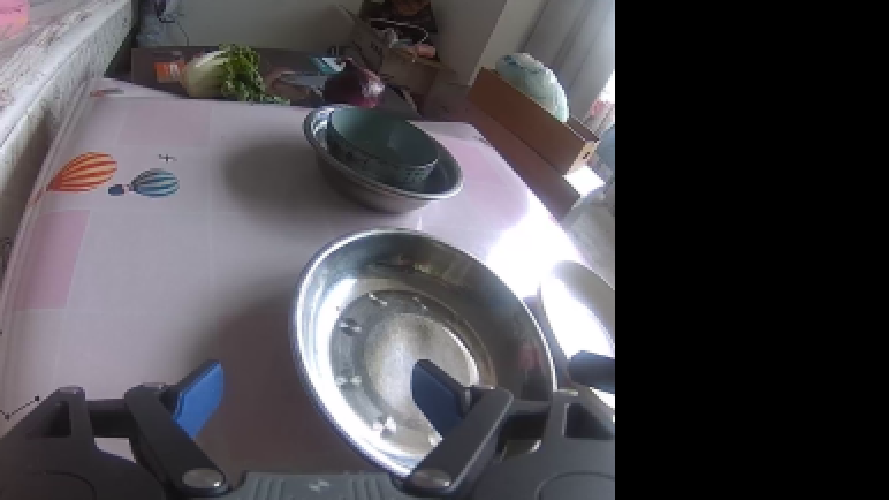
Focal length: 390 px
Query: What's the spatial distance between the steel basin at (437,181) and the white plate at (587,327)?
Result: 232 mm
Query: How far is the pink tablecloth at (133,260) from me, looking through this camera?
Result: 262 mm
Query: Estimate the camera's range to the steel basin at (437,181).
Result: 380 mm
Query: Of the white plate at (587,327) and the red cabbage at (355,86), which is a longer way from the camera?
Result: The red cabbage
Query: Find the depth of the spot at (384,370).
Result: 247 mm
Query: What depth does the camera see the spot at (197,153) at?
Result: 373 mm
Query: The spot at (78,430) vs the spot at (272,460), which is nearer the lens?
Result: The spot at (78,430)
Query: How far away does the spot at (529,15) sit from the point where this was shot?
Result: 1202 mm
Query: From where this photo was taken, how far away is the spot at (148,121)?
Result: 398 mm
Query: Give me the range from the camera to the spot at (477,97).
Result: 1022 mm
